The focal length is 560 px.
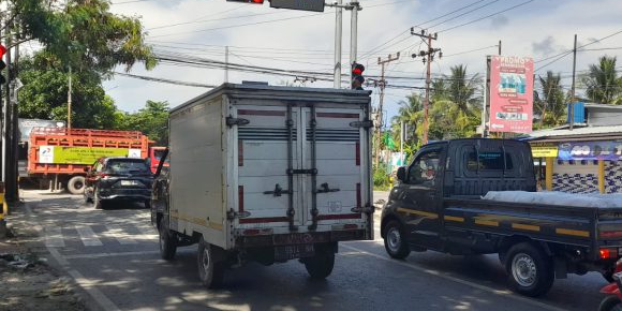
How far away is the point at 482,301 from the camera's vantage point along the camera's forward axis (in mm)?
6857

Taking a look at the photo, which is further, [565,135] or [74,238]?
[565,135]

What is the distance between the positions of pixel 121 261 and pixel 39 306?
2948 mm

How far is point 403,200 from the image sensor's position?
31.2 feet

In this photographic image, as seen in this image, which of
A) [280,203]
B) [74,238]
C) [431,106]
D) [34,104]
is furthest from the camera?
[431,106]

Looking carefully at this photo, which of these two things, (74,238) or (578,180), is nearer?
(74,238)

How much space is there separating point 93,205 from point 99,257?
10.4 meters

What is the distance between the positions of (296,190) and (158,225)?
3983 mm

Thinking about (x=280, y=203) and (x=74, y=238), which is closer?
(x=280, y=203)

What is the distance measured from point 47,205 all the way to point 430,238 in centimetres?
1529

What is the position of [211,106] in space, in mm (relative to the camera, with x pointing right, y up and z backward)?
(-1254, 616, -7064)

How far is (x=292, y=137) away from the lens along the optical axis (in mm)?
6984

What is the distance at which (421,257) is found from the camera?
9902mm

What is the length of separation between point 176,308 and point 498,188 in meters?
5.22

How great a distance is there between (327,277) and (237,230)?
6.77ft

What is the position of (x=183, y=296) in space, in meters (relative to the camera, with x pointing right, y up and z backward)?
(-1.57, -1.74, -6.91)

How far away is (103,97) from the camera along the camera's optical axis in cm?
4169

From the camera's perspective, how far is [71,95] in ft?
121

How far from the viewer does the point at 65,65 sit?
13.8 meters

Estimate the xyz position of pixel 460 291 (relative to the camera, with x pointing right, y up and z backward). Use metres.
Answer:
(1.92, -1.75, -7.40)

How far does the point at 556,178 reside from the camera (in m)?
22.2

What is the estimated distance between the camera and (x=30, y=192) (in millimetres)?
26164

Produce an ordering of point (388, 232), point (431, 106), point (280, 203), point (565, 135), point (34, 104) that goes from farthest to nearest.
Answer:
1. point (431, 106)
2. point (34, 104)
3. point (565, 135)
4. point (388, 232)
5. point (280, 203)
